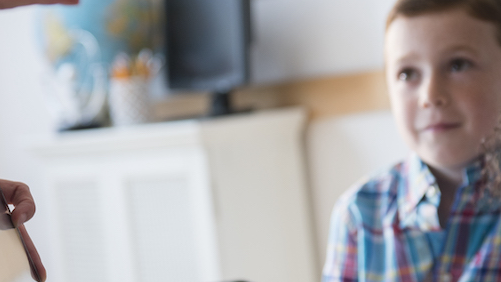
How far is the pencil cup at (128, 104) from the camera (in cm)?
328.3
